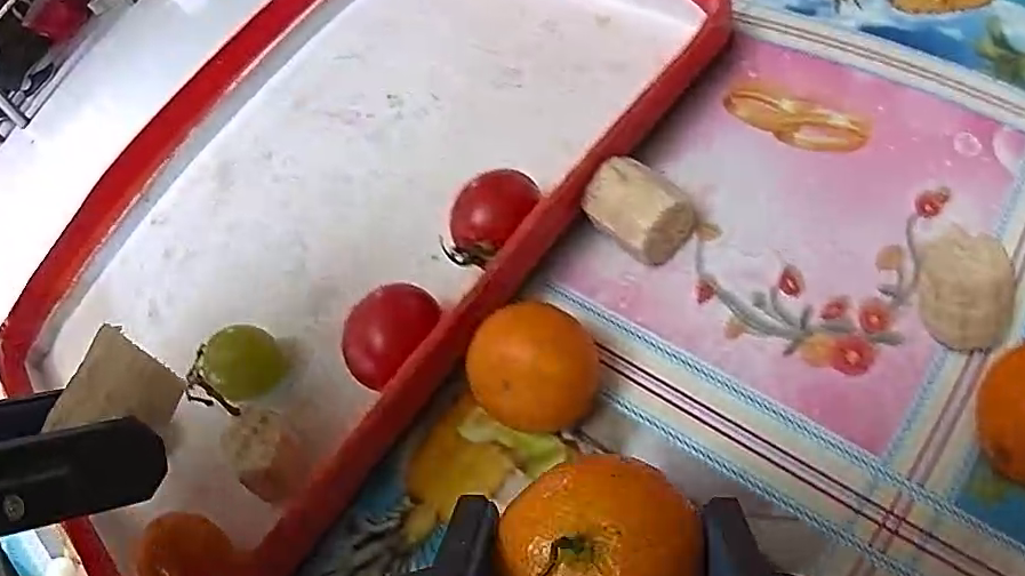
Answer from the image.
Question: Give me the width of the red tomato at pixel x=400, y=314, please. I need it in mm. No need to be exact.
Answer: approximately 31 mm

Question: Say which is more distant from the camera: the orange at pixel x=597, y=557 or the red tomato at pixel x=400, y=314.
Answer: the red tomato

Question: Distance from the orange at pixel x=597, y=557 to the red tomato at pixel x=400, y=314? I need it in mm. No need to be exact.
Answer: approximately 116 mm

